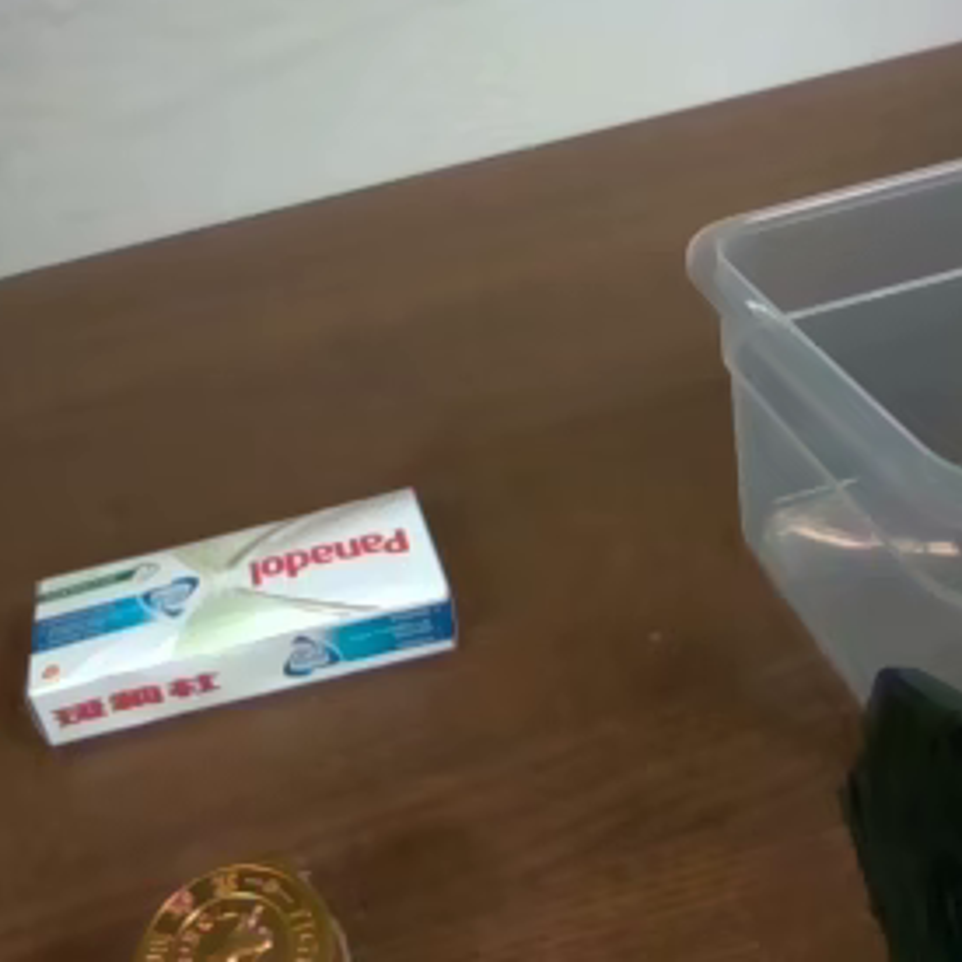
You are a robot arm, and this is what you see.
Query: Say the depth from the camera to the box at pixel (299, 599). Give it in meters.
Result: About 0.326 meters.
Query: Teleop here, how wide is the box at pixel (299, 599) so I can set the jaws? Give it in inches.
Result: I'd put it at 1.9 inches.
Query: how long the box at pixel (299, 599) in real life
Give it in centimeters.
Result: I'd put the box at pixel (299, 599) at 12.2 centimeters.
